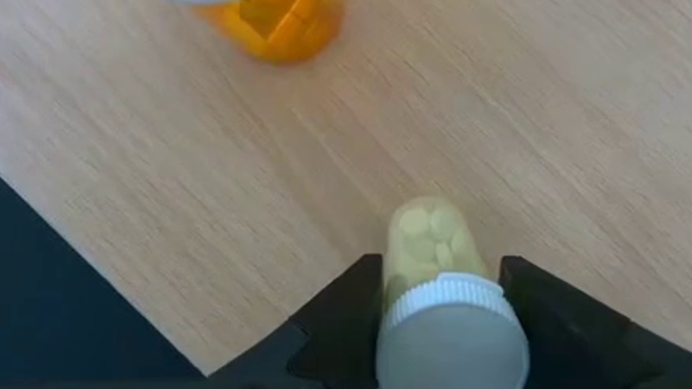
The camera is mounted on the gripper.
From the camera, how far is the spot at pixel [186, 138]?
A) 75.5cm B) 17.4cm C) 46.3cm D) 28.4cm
B) 17.4cm
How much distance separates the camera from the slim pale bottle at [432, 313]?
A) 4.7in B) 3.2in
B) 3.2in
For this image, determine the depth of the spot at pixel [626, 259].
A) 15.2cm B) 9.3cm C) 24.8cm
A) 15.2cm
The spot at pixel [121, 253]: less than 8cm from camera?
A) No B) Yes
A) No
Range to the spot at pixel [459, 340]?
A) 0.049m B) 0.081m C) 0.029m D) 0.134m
B) 0.081m
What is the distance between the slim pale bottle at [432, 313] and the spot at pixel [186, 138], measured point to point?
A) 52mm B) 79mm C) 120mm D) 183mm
C) 120mm
